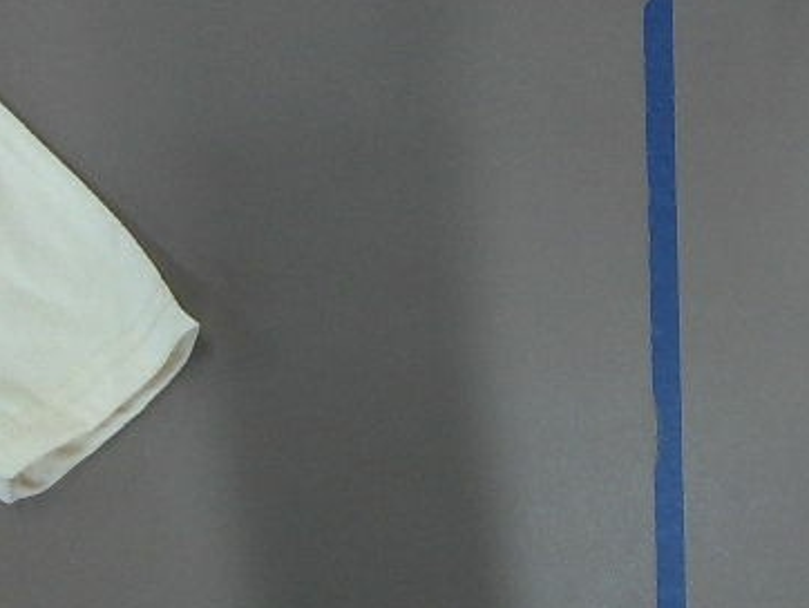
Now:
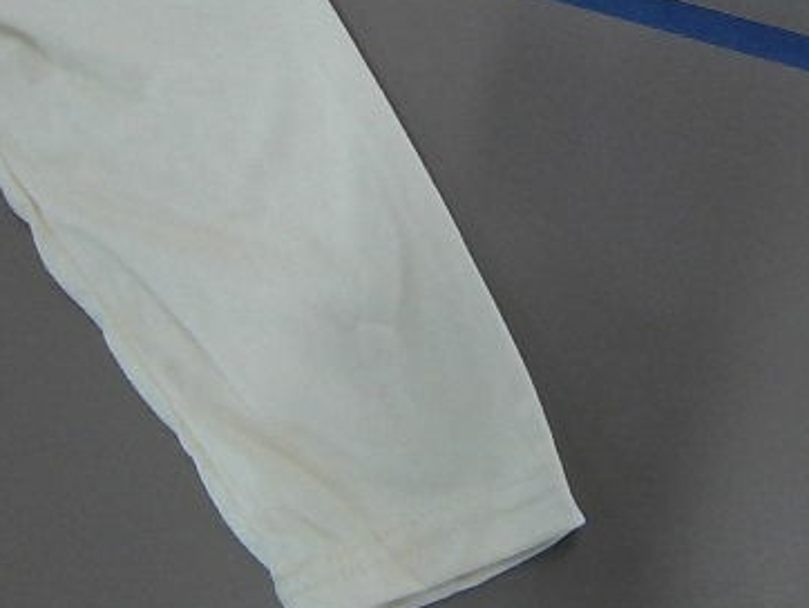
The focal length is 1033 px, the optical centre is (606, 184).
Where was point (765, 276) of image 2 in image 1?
[292, 76]
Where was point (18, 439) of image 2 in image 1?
out of view
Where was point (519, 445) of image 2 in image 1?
[133, 285]
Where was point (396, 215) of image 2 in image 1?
out of view
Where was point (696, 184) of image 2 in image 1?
[210, 18]
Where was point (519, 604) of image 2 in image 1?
[180, 416]
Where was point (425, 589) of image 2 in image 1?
[93, 429]
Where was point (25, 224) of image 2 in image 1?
out of view
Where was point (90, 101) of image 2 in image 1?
out of view
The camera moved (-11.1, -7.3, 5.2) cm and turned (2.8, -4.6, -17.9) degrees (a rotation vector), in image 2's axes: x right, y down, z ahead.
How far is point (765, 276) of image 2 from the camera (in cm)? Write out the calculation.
Same point in image 1: (292, 76)
Lens distortion: small
With the camera's turn undone = (292, 76) rotated by (-2.8, 4.6, 17.9) degrees = (420, 51)
Parallax in x = 420 - 765 = -345 px
Pixels from centre = 420 - 606 = -186 px
Depth = (focal length * move right - pixels from centre * move ahead) / parallax = (1033 * (-11.1) - (-186) * 5.2) / (-345) = (-11466.3 - (-967.2)) / (-345) = -10499.1 / (-345) = 30.4 cm
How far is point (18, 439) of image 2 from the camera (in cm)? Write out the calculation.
Same point in image 1: out of view, so can't triangulate
Depth: about 32.2 cm
